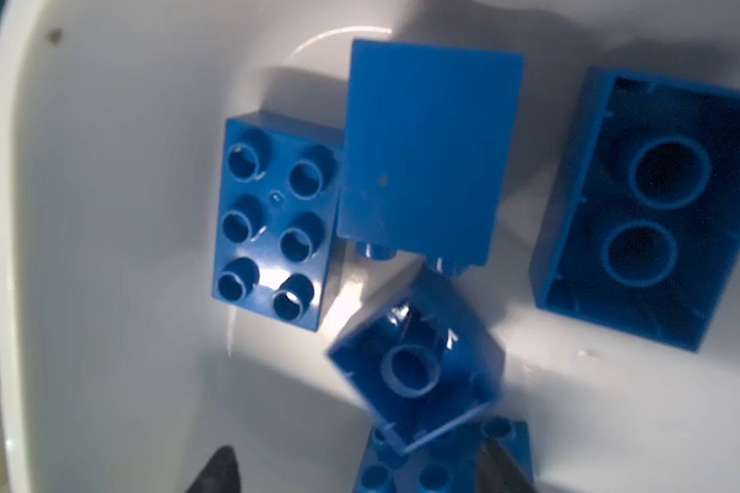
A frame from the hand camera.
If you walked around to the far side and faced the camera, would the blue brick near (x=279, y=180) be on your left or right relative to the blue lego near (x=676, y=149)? right
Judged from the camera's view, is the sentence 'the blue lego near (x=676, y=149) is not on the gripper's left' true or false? true
